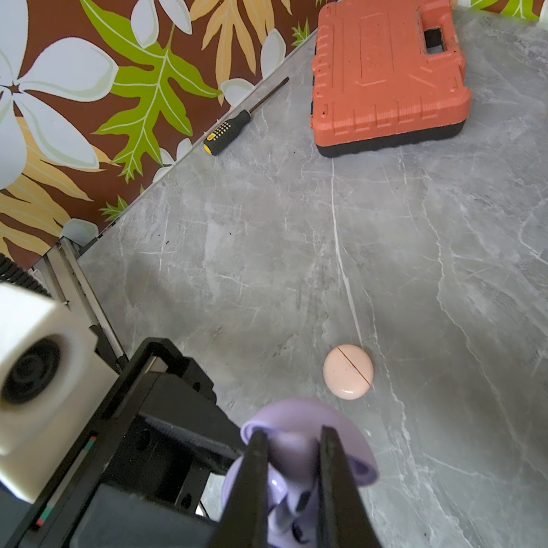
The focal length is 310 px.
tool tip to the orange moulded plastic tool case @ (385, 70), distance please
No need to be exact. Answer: The fingertips are 18 in from the orange moulded plastic tool case.
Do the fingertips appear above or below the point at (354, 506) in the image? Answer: The fingertips appear above the point at (354, 506) in the image.
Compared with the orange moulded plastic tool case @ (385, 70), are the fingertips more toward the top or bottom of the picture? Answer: The fingertips are nearer the bottom of the picture than the orange moulded plastic tool case @ (385, 70).
